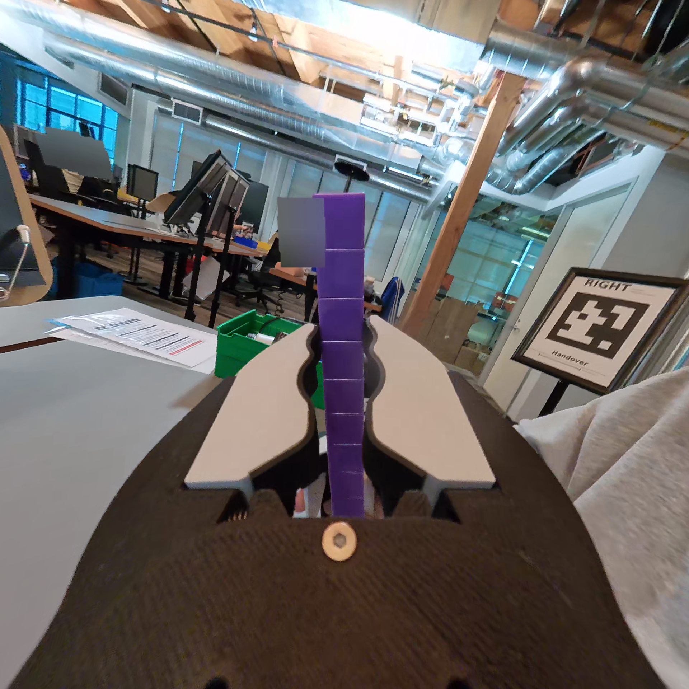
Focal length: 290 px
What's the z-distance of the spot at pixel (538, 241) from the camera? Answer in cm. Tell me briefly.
Roughly 465cm.
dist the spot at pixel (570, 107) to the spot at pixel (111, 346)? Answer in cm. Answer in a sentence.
My estimate is 302cm.
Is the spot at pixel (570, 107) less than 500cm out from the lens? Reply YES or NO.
YES
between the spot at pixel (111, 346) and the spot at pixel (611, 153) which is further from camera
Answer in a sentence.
The spot at pixel (611, 153) is farther.
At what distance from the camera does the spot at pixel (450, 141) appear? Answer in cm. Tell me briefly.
Somewhere near 355cm.
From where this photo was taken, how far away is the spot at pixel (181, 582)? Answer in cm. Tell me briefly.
Roughly 5cm from the viewpoint.
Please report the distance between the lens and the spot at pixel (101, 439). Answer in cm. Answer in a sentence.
Its depth is about 35cm.
